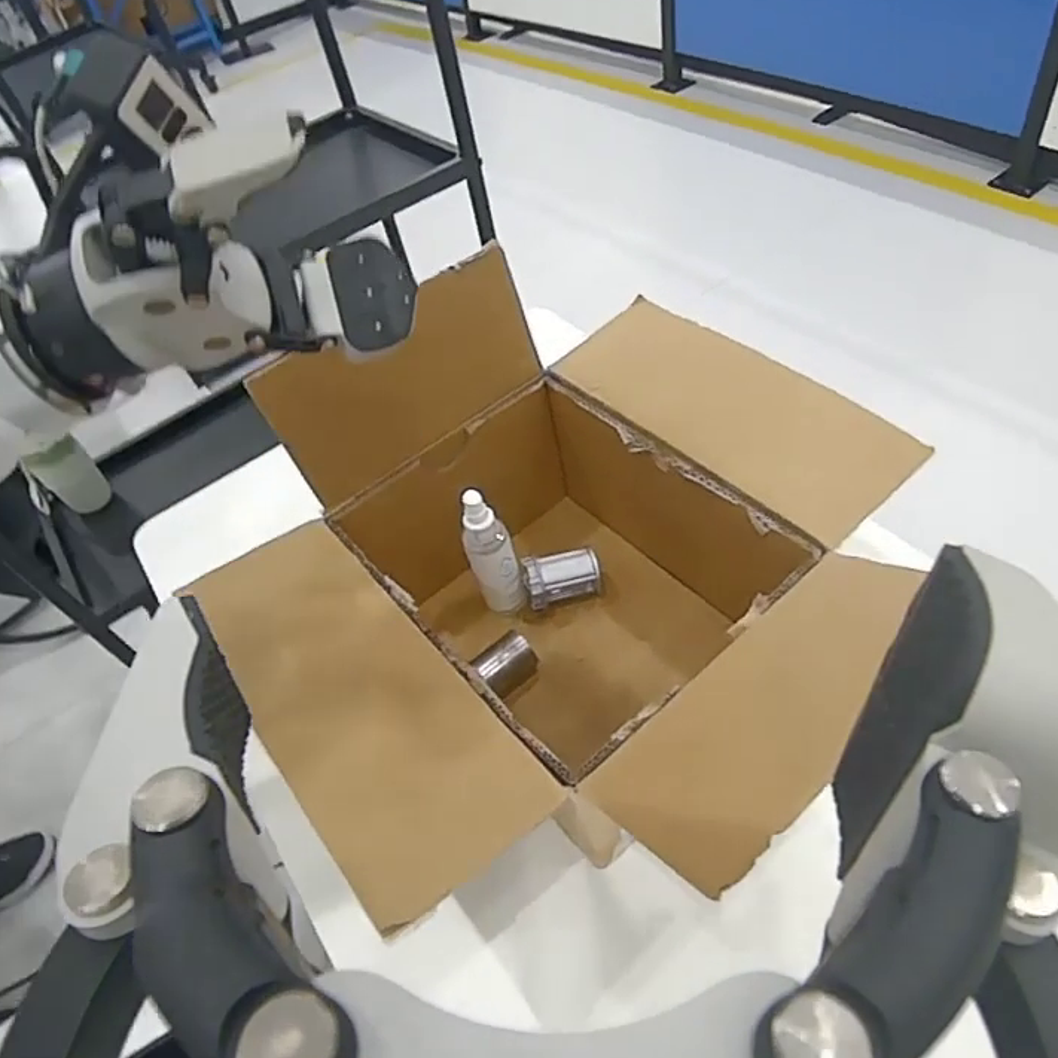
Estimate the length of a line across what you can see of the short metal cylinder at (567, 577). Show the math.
True size ≈ 6.6 cm
Edge pixels: (525, 586), (599, 571)
Size in pixels = √((599 - 525)² + (586 - 571)²) = 76 px
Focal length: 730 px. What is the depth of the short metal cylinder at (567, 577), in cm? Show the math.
Depth = focal length · true size / size in pixels = 730 · 6.6 / 76 = 63.4 cm
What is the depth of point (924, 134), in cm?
241.6
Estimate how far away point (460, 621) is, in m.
0.66
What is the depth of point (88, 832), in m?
0.08
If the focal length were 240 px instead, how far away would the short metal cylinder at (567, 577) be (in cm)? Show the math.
Depth = focal length · true size / size in pixels = 240 · 6.6 / 76 = 20.8 cm
